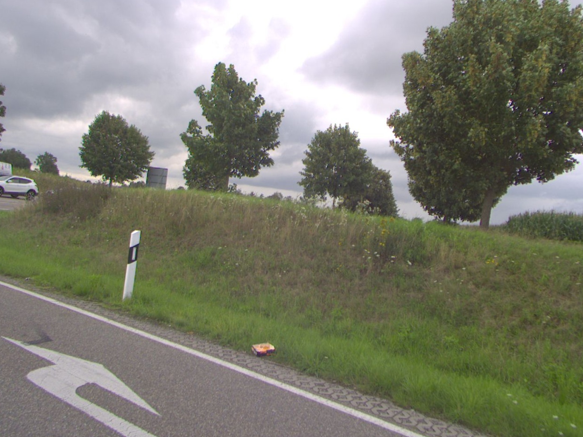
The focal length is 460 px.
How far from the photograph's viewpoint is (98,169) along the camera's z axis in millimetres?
59385

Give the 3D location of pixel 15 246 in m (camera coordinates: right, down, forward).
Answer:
(-6.83, 0.68, 11.44)

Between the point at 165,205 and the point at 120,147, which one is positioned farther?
the point at 120,147

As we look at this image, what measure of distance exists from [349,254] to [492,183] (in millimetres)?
10729

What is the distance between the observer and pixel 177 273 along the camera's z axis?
938 cm

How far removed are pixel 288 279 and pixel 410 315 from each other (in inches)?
98.4

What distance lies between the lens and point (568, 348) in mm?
5756

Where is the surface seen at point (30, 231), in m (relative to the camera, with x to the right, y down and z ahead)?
(-7.39, 0.35, 13.07)

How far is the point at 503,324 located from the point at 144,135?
6103cm

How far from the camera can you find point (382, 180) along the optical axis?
63.2 meters

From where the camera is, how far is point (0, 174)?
36.3 metres

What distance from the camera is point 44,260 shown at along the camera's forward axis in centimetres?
994

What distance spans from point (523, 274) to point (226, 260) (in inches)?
218

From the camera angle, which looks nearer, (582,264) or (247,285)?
(582,264)

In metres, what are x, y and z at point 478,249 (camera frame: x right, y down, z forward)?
(3.27, 0.53, 8.03)

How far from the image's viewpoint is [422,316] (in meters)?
6.91

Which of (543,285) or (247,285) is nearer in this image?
(543,285)

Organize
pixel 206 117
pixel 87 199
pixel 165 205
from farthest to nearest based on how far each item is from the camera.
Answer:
pixel 206 117
pixel 87 199
pixel 165 205

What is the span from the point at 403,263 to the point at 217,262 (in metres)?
3.81

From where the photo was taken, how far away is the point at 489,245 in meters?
8.15

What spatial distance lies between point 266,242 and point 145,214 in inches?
162

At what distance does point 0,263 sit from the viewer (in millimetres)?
8128

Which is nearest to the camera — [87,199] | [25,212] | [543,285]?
[543,285]
